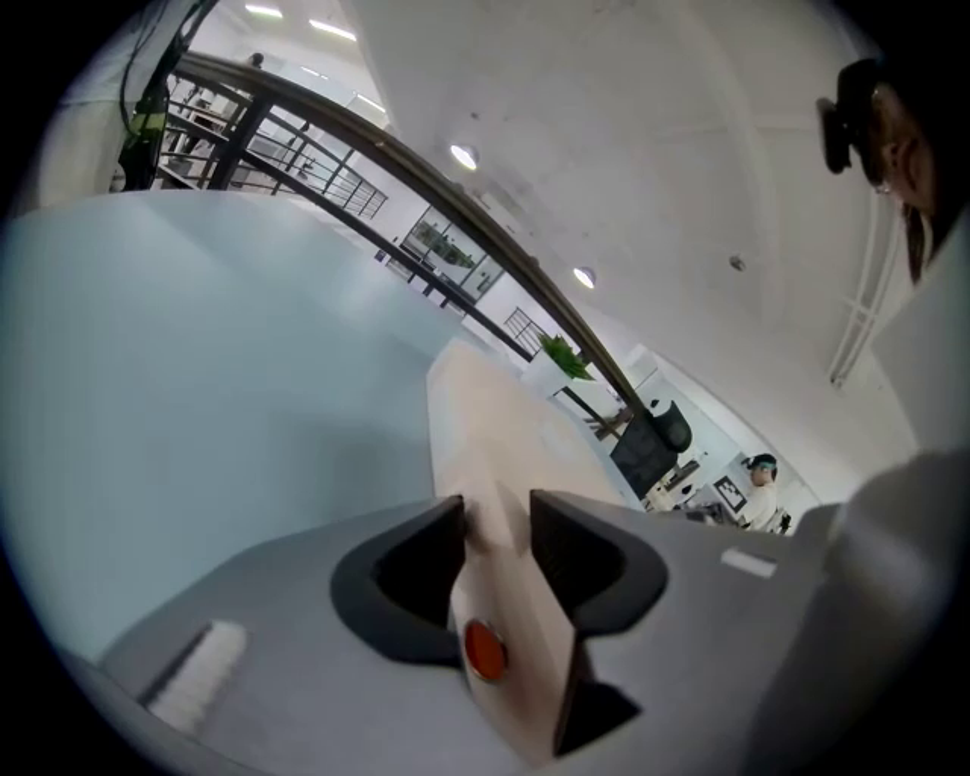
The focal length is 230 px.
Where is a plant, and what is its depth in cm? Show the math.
Pixel: (556, 349)
Edge pixels: (544, 335), (588, 379)
Apparent size = sqrt((588 - 544)^2 + (379 - 335)^2) = 62 px
Real size ≈ 14.0 cm
Distance = focal length * real size / apparent size = 230 * 14.0 / 62 = 51.9 cm
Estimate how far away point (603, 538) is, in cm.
6.1
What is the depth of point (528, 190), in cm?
383.8
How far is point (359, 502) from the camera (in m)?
0.105
